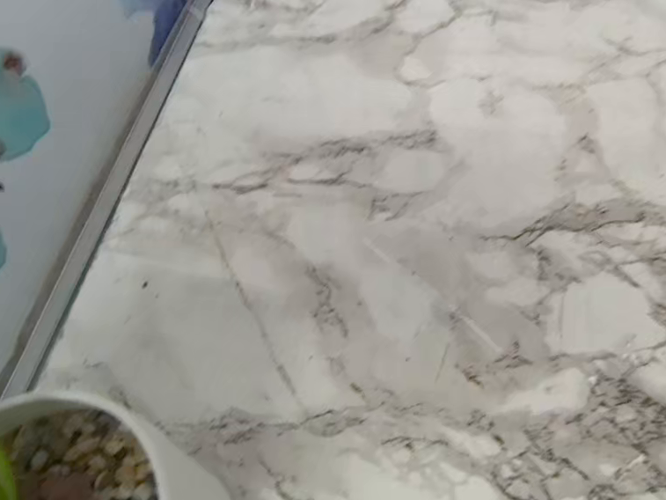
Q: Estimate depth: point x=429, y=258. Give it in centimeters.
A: 29.9 cm
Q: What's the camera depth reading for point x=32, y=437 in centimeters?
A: 22.7 cm
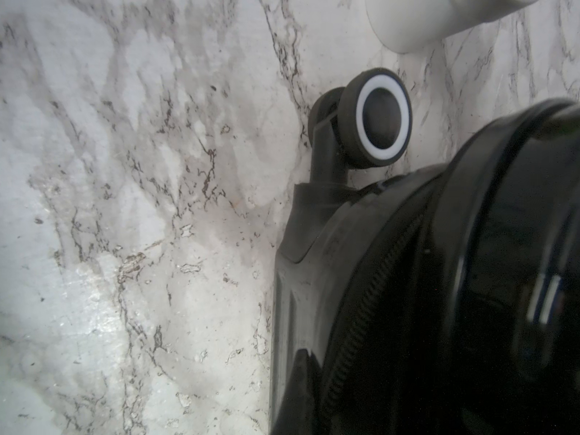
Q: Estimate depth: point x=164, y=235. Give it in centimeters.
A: 15.7 cm
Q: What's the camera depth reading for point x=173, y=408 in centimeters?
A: 17.0 cm
